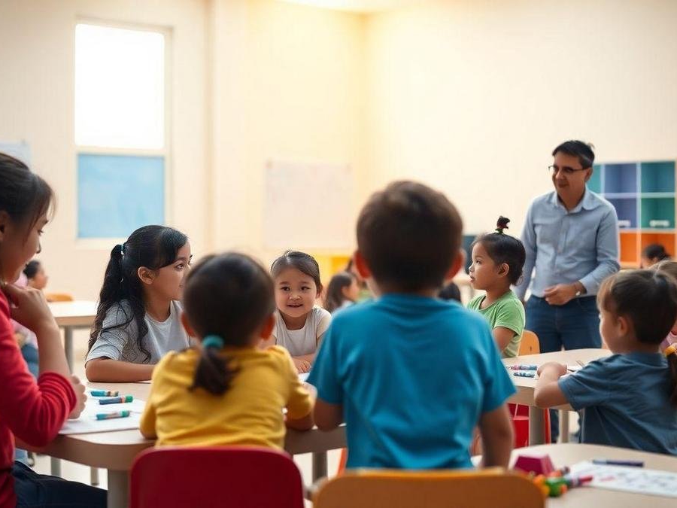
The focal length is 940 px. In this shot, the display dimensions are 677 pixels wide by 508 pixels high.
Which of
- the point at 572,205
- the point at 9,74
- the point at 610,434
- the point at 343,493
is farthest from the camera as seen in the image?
the point at 9,74

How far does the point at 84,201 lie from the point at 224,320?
295 inches

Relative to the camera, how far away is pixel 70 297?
6.14 meters

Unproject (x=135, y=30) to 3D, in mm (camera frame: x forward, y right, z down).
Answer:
(9180, -1992, -2187)

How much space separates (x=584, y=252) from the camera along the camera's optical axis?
4599mm

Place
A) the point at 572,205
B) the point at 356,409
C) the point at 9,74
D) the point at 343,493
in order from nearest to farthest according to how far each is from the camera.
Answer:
the point at 343,493
the point at 356,409
the point at 572,205
the point at 9,74

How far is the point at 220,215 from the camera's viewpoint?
954 centimetres

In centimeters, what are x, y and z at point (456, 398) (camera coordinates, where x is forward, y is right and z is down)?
(157, 20, 24)

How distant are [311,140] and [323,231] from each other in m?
1.01

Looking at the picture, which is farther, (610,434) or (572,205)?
(572,205)

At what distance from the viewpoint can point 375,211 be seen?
160 centimetres

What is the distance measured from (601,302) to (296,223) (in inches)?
315

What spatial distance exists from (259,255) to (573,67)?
3.64 m

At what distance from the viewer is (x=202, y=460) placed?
154 centimetres

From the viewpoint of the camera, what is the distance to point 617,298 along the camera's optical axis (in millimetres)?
2208

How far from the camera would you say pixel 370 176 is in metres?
10.8

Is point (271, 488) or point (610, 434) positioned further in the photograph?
point (610, 434)

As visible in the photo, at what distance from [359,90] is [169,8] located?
2.50 meters

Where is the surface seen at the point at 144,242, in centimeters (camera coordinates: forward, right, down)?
(274, -57, -3)

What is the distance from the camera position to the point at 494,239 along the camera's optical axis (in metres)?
3.48

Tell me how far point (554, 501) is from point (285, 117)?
29.0 feet

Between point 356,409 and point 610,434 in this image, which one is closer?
point 356,409

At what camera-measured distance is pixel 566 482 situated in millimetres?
1600
